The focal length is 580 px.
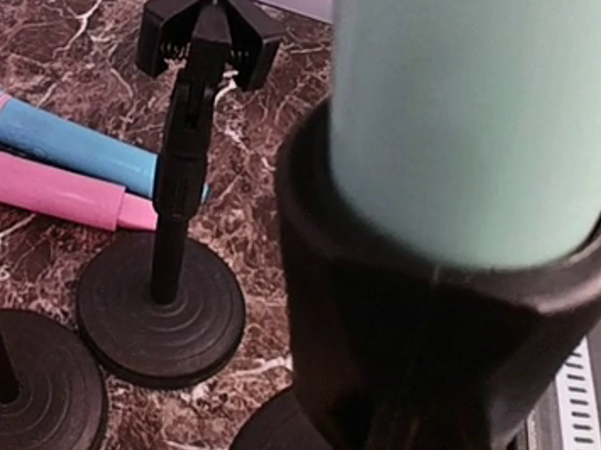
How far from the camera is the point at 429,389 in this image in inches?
2.60

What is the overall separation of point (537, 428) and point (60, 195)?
1.200 feet

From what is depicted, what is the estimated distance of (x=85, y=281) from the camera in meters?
0.347

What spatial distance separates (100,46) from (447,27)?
1.746 feet

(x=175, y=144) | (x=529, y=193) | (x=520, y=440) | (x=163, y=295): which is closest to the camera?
(x=529, y=193)

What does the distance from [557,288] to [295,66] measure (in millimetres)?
542

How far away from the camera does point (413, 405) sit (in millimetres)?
70

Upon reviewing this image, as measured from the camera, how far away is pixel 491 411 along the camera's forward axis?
0.219 ft

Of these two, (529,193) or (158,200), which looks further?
(158,200)

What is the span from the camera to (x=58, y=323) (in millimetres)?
325

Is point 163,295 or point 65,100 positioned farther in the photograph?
point 65,100

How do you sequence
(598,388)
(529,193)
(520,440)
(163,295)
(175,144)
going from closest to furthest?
(529,193), (175,144), (163,295), (520,440), (598,388)

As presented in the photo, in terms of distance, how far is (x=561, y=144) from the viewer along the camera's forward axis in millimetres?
42

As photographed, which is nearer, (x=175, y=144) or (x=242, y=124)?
(x=175, y=144)

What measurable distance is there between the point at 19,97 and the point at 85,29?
0.115 m

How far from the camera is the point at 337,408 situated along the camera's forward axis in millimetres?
80

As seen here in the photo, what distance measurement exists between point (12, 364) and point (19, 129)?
0.577 feet

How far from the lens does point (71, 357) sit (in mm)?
314

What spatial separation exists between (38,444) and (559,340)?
0.975 feet

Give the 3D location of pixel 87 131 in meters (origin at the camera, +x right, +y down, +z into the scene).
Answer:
(-0.157, -0.066, 0.402)

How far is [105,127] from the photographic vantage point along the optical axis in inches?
17.68

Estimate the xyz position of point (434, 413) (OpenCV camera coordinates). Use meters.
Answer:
(0.016, 0.024, 0.070)

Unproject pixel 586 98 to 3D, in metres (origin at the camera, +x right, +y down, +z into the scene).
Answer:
(0.021, -0.009, 0.039)
